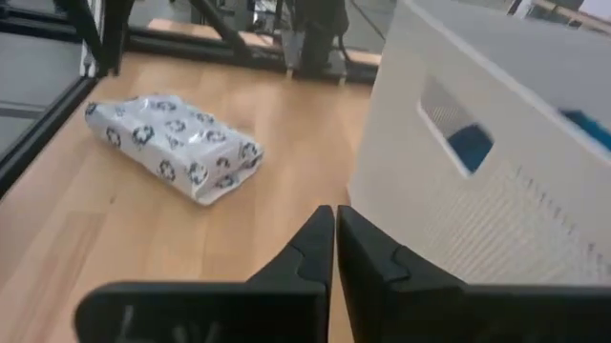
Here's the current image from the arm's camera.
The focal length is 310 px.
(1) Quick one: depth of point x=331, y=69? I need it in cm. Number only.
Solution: 59.9
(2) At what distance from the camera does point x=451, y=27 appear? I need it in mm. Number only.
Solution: 288
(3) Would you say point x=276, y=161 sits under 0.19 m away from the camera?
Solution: no
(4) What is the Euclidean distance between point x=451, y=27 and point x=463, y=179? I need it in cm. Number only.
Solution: 18.9
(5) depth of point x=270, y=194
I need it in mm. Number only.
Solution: 355
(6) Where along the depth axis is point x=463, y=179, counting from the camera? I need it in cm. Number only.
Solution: 17.3
